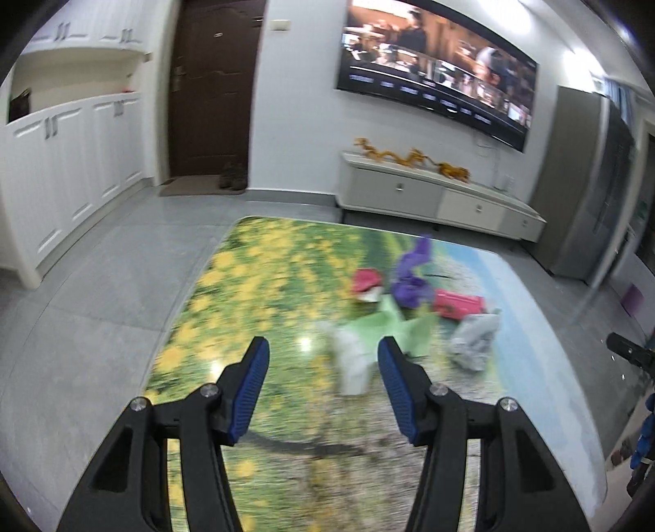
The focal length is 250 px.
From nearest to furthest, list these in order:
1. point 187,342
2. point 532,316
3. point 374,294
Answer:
point 187,342 < point 374,294 < point 532,316

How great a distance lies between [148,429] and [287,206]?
1689mm

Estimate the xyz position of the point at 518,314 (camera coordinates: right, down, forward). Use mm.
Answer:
(326, 65, 327)

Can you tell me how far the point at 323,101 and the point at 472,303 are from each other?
1499 mm

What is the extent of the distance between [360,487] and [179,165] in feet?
8.621

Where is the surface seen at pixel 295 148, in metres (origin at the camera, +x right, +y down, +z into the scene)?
(-0.184, -0.819, 1.472)

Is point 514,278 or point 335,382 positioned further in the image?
point 514,278

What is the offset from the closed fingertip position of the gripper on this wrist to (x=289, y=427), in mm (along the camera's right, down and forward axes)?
(-28, 90, 48)

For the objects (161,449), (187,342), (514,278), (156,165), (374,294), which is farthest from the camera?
(156,165)

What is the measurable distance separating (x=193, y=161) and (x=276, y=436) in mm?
2467

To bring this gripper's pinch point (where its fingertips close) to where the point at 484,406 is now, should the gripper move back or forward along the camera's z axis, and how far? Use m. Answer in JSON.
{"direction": "back", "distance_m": 0.064}

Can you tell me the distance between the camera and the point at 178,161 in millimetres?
1946

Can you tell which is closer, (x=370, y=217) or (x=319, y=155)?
(x=319, y=155)

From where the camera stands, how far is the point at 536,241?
1645 millimetres

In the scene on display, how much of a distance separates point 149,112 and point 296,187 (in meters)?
1.562

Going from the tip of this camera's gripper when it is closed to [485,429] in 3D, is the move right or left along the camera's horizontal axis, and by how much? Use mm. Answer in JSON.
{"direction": "right", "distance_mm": 54}

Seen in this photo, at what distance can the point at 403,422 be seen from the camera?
0.243 ft

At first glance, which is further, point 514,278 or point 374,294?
point 514,278

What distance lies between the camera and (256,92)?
1.216 m

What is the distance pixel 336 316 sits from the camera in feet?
0.942

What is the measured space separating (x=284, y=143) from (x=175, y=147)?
1281 millimetres

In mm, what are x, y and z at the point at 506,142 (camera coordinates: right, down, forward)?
(1385, -1013, 1337)

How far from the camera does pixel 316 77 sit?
46.25 inches

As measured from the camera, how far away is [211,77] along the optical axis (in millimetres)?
1503

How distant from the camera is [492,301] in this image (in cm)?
34.6

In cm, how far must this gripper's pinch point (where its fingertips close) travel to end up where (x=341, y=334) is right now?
10.7

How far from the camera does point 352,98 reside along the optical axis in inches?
49.77
